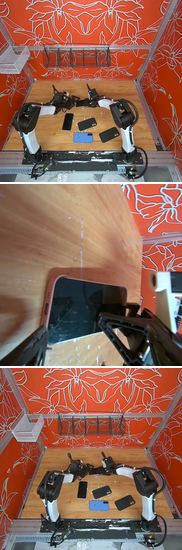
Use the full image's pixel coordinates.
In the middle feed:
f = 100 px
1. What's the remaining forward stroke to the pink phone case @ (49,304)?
about 2.4 cm
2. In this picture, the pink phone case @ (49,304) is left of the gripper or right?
left
